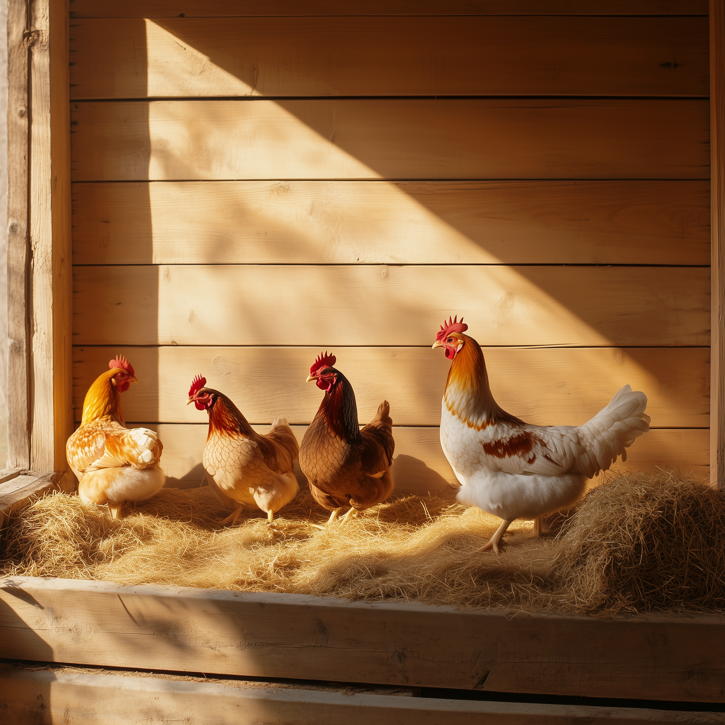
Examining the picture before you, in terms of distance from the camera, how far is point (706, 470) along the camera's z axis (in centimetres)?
232

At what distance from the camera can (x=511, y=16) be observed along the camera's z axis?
7.43 ft

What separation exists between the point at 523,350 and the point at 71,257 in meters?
2.22

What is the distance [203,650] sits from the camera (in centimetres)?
153

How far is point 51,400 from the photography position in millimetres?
2266

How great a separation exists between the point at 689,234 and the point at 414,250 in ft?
4.10

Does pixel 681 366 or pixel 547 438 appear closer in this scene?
pixel 547 438

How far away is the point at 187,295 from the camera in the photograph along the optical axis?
2.43 metres

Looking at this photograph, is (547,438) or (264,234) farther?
(264,234)

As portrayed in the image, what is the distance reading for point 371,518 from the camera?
2209 mm

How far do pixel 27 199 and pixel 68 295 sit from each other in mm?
448

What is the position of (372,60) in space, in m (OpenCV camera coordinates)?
(0.04, -1.39, 2.30)

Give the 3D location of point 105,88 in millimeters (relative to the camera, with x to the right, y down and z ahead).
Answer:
(-1229, -1312, 2395)

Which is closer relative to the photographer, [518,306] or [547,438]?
[547,438]

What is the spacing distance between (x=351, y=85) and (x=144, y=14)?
1047 millimetres

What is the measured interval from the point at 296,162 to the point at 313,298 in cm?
64

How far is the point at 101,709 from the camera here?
1531 millimetres

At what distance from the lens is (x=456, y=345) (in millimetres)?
1979

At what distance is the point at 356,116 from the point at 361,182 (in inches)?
11.9

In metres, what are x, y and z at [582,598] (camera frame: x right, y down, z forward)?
(0.63, 0.68, 1.43)

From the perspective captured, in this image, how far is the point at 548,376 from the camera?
235 centimetres
